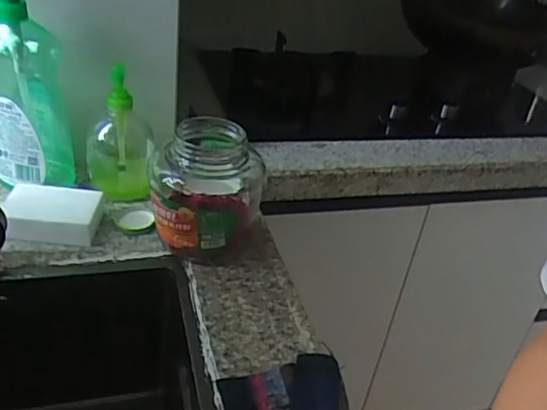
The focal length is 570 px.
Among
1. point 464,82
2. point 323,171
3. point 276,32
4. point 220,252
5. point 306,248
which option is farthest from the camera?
point 276,32

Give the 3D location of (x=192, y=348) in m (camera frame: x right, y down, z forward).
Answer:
(-0.077, 0.137, 0.541)

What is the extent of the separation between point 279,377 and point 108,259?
0.243 meters

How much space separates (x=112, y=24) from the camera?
628mm

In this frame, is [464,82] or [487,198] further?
[464,82]

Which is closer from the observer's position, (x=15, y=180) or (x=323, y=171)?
(x=15, y=180)

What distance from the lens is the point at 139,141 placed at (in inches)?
28.12

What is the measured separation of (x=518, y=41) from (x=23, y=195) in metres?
1.066

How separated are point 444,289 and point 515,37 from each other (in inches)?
22.54

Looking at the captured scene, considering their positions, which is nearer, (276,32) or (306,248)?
(306,248)

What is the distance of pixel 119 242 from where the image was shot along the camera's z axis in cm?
65.5

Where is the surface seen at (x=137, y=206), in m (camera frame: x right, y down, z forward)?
(-0.172, 0.001, 0.716)

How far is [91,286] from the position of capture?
61.3 cm

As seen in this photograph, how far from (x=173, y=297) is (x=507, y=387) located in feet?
1.226

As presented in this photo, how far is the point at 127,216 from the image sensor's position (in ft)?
2.290

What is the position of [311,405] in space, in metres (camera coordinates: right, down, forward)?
(0.032, 0.172, 0.487)

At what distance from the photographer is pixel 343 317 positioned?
115.6cm

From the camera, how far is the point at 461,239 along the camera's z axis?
43.47 inches

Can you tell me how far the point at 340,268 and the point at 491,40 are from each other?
588mm

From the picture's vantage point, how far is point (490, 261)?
1.178m

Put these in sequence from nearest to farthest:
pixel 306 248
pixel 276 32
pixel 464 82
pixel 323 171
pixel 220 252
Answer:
pixel 220 252 → pixel 323 171 → pixel 306 248 → pixel 464 82 → pixel 276 32

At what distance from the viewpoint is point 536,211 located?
1.124 metres

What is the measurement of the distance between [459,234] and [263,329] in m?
0.640
